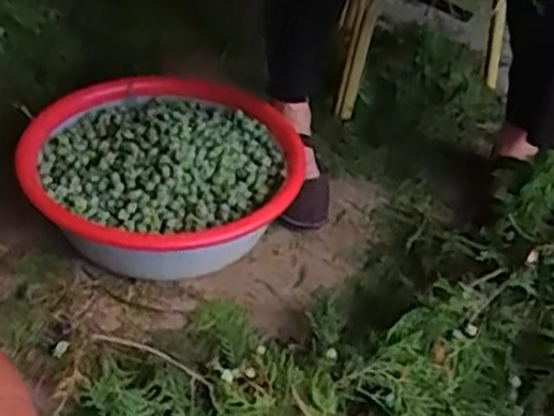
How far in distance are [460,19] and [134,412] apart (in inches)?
43.71

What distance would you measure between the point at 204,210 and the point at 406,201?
0.338 metres

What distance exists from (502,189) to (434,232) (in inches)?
6.43

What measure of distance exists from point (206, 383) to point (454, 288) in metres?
0.309

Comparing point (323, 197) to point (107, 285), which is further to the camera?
point (323, 197)

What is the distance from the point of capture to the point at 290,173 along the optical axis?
104.1 cm

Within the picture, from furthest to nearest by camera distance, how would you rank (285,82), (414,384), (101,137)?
1. (285,82)
2. (101,137)
3. (414,384)

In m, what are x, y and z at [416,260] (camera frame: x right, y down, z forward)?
(0.186, 0.069, 1.044)

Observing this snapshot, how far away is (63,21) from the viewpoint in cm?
126.1

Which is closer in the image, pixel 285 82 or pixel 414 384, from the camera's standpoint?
pixel 414 384

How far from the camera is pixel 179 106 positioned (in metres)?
1.121

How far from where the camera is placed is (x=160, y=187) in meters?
0.995

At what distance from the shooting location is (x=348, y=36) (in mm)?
1308

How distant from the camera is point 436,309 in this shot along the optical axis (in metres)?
0.898

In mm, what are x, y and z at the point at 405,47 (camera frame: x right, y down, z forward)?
(227, -282, 1380)

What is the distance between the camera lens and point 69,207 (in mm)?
976

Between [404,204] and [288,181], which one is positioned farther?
[404,204]

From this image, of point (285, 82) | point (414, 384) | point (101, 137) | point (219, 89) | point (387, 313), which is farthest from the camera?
point (285, 82)

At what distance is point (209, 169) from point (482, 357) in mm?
417

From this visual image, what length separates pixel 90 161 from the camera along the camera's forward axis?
104.2 centimetres

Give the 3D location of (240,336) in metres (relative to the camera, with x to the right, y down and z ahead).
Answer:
(-0.043, 0.152, 0.939)

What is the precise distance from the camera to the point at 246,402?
2.680 ft

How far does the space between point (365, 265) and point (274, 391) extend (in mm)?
298
